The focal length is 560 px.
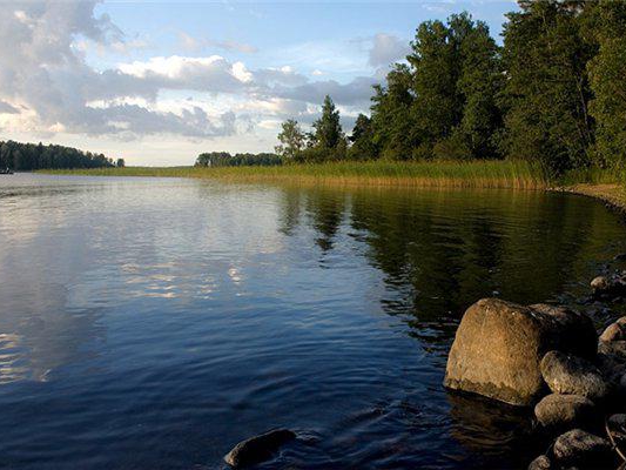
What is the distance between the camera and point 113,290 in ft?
46.2

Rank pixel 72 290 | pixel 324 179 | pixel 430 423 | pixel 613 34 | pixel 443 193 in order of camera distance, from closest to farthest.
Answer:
1. pixel 430 423
2. pixel 72 290
3. pixel 613 34
4. pixel 443 193
5. pixel 324 179

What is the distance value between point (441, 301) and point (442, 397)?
550cm

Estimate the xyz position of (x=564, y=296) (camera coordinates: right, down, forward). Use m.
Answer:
(6.06, 1.49, 13.34)

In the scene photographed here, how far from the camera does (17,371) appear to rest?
29.0ft

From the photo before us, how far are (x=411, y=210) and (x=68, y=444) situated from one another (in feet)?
97.6

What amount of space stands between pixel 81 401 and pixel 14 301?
6.44 metres

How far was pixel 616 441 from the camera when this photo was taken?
6278 mm

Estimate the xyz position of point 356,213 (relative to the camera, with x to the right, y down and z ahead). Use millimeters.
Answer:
(2667, -1330, 34303)

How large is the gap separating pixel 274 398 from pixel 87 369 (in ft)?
10.5

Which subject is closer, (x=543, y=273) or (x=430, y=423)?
(x=430, y=423)

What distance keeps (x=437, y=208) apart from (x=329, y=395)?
29.6 meters

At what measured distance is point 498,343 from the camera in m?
7.97

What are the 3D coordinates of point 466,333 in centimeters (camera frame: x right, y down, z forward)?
(233, 148, 842)

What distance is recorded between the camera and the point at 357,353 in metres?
9.67

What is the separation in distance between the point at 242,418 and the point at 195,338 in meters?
3.41

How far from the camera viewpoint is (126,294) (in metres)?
13.7

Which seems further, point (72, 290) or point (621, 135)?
point (621, 135)

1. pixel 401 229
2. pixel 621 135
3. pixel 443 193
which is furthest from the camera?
pixel 443 193

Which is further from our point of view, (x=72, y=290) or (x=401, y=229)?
(x=401, y=229)

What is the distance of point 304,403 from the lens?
305 inches

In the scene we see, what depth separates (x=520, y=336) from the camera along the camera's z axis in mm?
7852

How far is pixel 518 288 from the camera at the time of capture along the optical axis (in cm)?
1433
